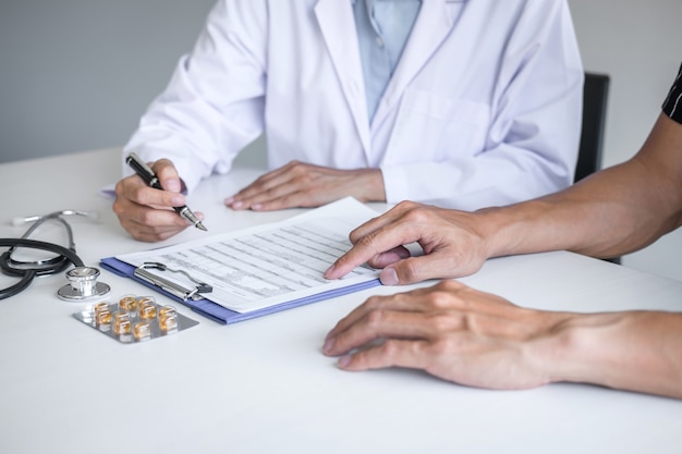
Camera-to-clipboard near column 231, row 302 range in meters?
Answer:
1.37 m.
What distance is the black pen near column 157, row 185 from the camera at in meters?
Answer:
1.65 m from the camera.
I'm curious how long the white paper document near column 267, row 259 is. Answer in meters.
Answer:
Looks like 0.30 m.
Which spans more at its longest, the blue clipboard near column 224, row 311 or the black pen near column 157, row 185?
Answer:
bigger is the blue clipboard
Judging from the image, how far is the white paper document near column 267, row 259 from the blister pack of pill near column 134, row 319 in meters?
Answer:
0.20 m
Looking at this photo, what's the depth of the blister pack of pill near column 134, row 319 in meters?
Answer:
Looks like 1.35 m.
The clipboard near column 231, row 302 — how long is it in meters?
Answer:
0.30 m.
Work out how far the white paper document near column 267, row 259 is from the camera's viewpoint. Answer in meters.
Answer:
It's roughly 1.50 m from the lens.
